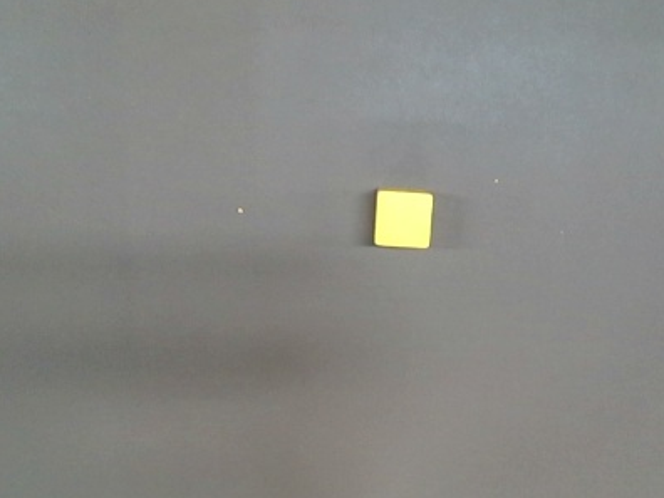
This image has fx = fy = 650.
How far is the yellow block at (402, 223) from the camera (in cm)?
59.1
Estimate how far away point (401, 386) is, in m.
0.668
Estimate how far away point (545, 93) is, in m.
0.605
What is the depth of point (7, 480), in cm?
68.9
